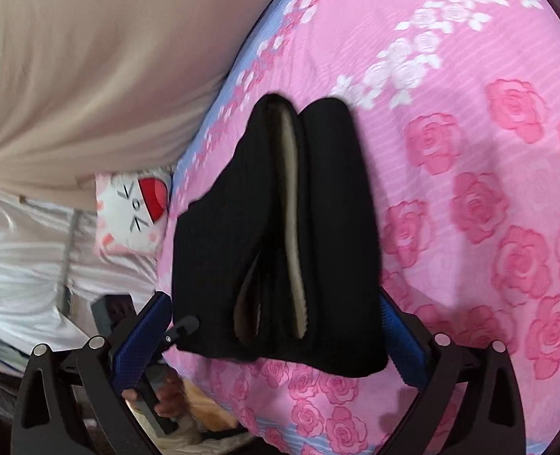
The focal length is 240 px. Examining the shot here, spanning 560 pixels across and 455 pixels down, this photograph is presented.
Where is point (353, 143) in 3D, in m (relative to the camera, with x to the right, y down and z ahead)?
(0.044, -0.050, 0.131)

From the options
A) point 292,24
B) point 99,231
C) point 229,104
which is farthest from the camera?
point 99,231

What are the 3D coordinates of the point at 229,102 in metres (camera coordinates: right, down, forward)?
(-0.103, -0.263, 0.443)

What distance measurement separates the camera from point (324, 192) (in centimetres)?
12.6

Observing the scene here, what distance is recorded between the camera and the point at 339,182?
123 mm

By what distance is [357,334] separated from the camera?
0.095 metres

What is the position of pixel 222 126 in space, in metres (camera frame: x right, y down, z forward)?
(-0.116, -0.208, 0.447)

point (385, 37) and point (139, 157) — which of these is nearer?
point (385, 37)

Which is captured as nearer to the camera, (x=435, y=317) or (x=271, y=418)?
(x=435, y=317)

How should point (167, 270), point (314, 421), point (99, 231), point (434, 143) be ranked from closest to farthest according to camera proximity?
point (434, 143) → point (314, 421) → point (167, 270) → point (99, 231)

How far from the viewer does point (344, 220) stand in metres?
0.117

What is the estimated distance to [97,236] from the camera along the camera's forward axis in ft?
2.534

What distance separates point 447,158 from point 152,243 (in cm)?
93.6

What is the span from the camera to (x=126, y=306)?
0.876ft

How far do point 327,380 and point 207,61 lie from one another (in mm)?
554

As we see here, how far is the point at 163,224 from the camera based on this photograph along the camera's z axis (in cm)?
84.6

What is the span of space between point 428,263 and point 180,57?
0.511 metres

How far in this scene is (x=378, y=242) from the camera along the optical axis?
0.401ft

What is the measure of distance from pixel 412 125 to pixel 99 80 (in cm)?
55.9

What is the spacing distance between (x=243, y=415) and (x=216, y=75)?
0.623 m

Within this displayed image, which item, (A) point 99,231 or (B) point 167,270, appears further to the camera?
(A) point 99,231

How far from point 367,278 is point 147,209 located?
87.9 centimetres

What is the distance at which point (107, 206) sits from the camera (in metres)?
0.745
